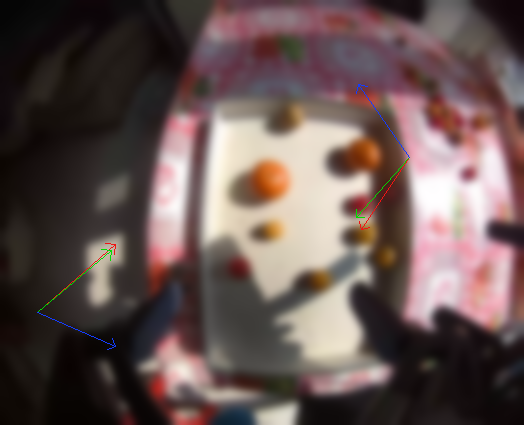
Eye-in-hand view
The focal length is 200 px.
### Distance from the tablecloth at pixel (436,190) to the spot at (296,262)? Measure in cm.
22.5

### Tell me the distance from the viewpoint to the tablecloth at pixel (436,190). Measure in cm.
20.4

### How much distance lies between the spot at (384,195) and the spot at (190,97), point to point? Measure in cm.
26.1

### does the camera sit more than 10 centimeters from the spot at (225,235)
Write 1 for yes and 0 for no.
1

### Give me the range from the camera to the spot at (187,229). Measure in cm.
21.1

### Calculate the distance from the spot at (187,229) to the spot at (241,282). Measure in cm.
8.2

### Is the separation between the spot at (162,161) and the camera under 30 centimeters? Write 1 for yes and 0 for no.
1

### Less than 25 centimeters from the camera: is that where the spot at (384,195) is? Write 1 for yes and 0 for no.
1

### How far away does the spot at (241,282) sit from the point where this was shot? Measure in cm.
20.7

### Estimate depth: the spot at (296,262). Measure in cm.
20.6

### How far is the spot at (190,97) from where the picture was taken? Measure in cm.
20.7

